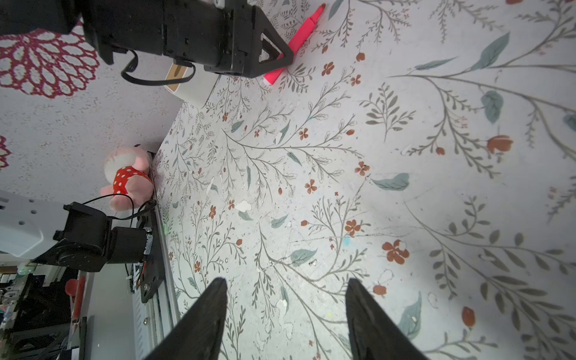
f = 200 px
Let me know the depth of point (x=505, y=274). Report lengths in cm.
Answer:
11.4
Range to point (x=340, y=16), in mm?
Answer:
251
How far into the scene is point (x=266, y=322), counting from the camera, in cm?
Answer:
20.3
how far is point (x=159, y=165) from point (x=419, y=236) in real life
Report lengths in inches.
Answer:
22.2
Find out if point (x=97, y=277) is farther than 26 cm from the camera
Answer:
Yes.
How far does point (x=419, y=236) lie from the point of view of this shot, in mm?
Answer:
144
